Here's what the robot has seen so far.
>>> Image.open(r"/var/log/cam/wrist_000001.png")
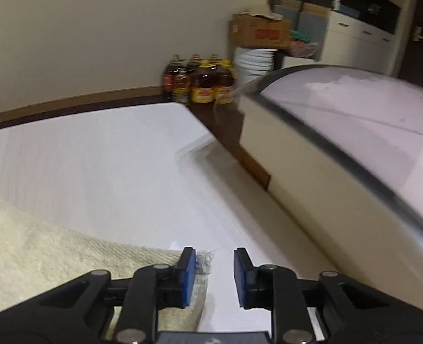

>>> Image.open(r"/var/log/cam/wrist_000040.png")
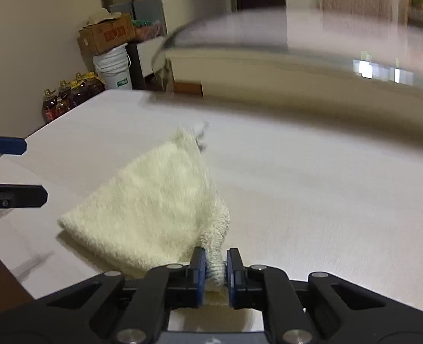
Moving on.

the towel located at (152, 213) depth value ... 0.234m
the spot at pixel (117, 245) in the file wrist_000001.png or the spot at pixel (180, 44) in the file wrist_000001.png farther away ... The spot at pixel (180, 44) in the file wrist_000001.png
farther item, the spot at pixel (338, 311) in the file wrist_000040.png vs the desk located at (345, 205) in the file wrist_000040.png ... The desk located at (345, 205) in the file wrist_000040.png
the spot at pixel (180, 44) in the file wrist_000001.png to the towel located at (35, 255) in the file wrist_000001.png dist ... 2.076m
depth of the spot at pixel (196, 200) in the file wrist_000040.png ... 0.244m
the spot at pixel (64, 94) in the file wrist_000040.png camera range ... 1.890m
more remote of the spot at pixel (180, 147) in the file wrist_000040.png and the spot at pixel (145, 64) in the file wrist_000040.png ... The spot at pixel (145, 64) in the file wrist_000040.png
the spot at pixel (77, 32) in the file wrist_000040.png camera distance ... 1.967m
